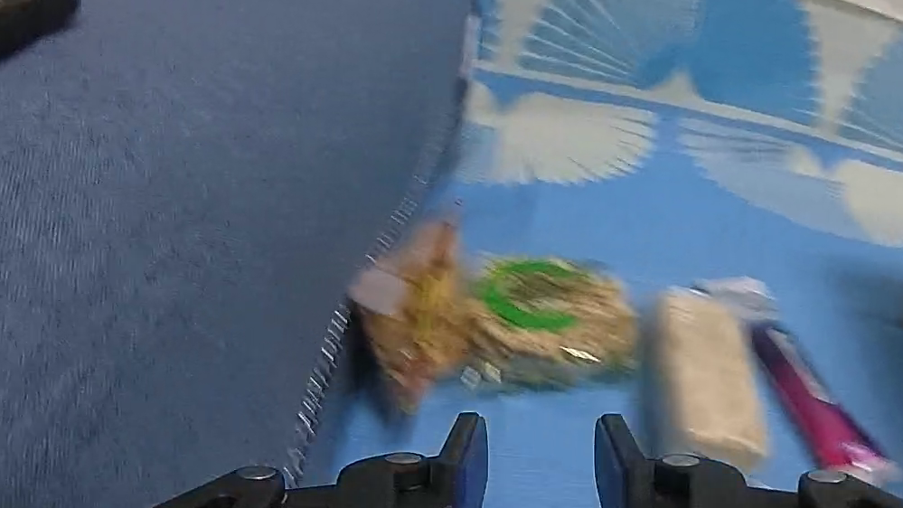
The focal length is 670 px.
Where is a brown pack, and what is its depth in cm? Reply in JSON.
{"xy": [419, 333], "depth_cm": 25.1}
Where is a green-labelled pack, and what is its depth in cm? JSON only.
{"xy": [555, 324], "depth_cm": 29.6}
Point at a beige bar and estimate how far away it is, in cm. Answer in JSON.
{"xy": [704, 379], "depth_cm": 27.1}
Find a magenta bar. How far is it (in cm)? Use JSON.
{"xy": [813, 406], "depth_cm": 29.3}
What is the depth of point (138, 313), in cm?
11.2
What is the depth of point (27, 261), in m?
0.090
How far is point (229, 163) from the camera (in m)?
0.155
